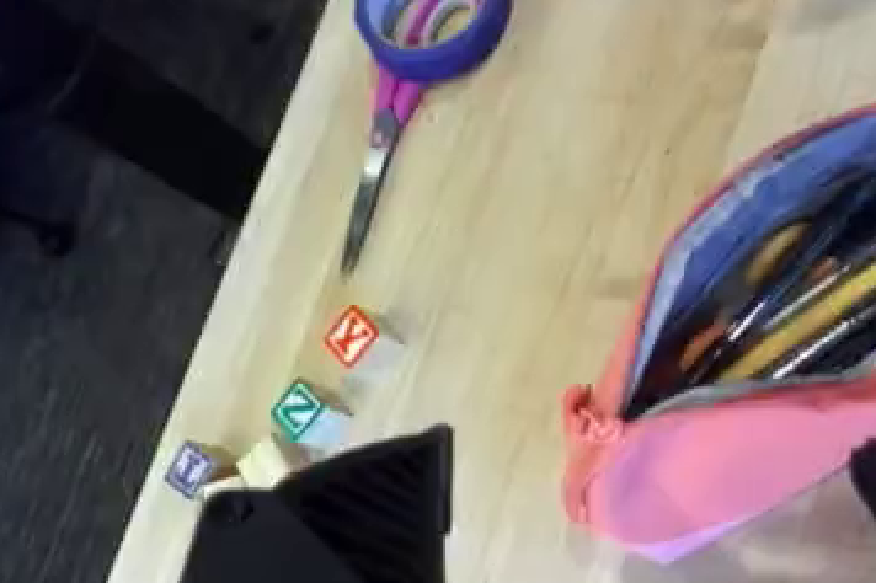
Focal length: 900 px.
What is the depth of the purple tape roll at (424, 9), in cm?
57.5
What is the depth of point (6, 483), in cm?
204.1
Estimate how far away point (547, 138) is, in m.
0.530
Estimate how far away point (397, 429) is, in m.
0.529
